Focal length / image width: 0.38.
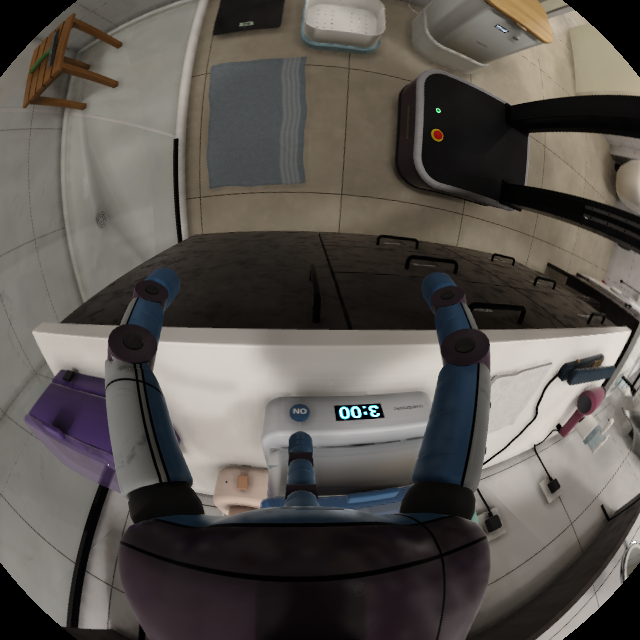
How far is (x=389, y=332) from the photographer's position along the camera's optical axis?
243 millimetres

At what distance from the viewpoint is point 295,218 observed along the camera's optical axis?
93.7 centimetres

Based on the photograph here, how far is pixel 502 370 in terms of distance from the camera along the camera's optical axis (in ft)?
0.86

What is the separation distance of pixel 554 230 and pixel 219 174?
1938 mm

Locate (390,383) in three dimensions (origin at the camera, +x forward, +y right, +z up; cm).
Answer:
(24.9, 7.7, -6.9)

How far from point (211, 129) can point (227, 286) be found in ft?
2.74

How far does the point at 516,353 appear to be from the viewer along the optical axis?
0.818ft

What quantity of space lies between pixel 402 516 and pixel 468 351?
0.05 m

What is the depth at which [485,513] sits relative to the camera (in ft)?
1.19

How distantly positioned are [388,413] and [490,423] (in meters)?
0.27

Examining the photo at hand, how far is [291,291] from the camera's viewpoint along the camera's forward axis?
374mm

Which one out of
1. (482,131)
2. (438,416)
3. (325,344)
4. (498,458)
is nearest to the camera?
(438,416)

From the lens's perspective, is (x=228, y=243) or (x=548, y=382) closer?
(x=548, y=382)

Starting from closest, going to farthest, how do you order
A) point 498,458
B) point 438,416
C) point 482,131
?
point 438,416 < point 498,458 < point 482,131

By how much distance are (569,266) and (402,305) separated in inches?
76.43

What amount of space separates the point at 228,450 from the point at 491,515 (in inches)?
24.40

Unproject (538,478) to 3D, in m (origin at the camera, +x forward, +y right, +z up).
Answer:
(0.406, 0.671, -0.486)

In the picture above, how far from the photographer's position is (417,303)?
363 millimetres

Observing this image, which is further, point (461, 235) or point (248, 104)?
point (461, 235)

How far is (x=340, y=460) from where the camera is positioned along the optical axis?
0.671ft

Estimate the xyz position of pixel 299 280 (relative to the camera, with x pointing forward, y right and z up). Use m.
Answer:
(0.417, -0.036, 0.069)

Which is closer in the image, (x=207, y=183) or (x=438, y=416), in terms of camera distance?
(x=438, y=416)

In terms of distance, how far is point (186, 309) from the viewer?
309mm
